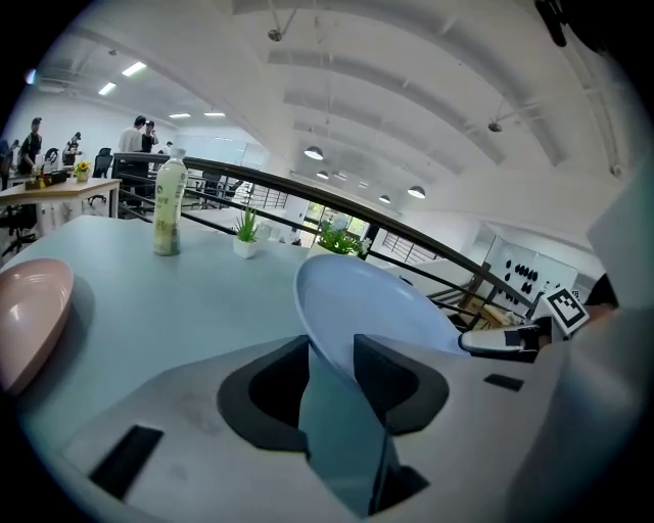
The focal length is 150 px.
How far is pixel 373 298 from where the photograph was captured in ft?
0.684

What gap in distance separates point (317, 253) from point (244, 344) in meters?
0.304

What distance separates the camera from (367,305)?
0.640ft

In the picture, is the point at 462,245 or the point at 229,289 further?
the point at 462,245

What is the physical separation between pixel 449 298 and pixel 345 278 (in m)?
3.152

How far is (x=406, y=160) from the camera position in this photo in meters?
3.876

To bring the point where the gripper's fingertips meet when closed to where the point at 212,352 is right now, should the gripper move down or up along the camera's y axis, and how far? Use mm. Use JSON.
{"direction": "down", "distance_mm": 51}

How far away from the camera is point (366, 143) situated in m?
3.808

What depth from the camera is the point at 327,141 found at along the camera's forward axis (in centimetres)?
415.3

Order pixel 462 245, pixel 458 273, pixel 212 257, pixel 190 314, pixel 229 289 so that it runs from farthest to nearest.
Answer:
pixel 462 245 > pixel 458 273 > pixel 212 257 > pixel 229 289 > pixel 190 314

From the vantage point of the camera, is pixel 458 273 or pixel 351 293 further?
pixel 458 273

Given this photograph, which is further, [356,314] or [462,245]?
[462,245]

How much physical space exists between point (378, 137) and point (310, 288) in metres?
4.895

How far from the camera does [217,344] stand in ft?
0.487

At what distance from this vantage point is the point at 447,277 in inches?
96.70

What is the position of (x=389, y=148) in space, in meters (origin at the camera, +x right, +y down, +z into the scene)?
(1.693, -3.242, 3.684)

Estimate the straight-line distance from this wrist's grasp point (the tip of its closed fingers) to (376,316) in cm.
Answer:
9.4

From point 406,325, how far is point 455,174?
5446 mm

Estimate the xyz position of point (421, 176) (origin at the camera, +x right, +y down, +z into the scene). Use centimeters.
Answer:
(291.8, -275.3, 417.8)

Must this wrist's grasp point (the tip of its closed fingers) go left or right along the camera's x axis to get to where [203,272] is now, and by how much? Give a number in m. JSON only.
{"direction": "left", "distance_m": 0.251}

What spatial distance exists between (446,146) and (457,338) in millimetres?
4673

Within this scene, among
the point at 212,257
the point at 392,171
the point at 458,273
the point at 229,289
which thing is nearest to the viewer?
the point at 229,289

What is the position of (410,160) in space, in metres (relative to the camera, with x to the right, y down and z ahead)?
(2.357, -2.993, 3.806)

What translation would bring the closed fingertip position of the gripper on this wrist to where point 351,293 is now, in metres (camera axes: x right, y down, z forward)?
(0.019, -0.012, 0.087)

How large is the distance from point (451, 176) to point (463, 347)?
549.5 centimetres

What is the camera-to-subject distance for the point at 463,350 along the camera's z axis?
15.0 cm

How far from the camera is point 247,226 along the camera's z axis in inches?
13.30
